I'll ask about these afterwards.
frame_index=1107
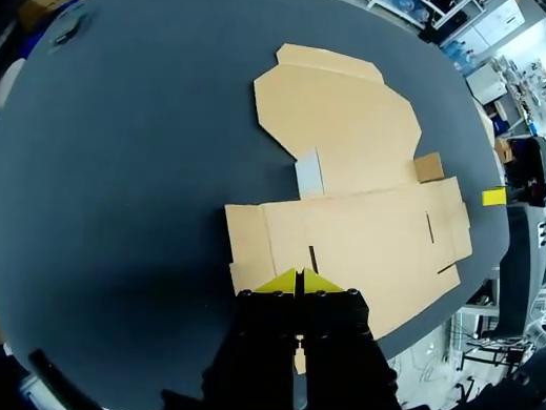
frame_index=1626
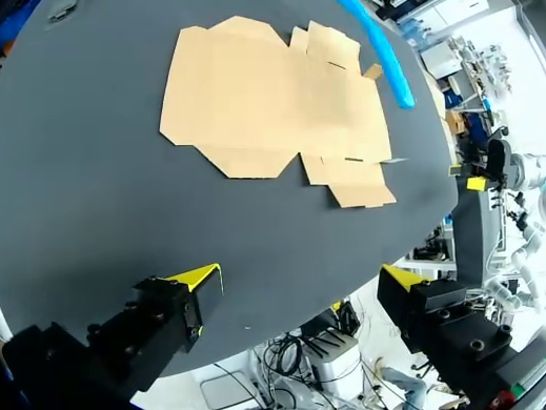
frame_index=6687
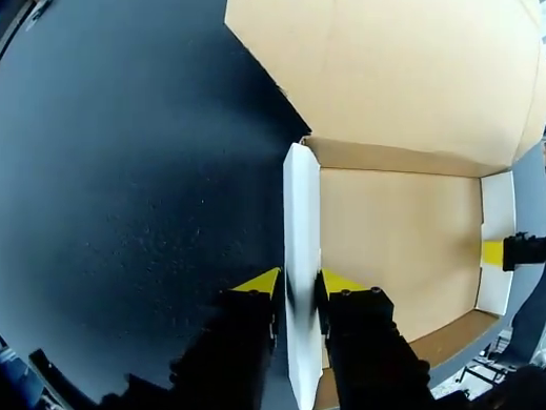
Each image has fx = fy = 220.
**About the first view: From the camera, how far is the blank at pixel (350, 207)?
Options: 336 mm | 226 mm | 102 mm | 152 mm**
226 mm

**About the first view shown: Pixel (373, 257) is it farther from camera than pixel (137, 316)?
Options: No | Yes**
Yes

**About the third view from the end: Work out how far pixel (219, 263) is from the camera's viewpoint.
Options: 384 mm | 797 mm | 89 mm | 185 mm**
185 mm

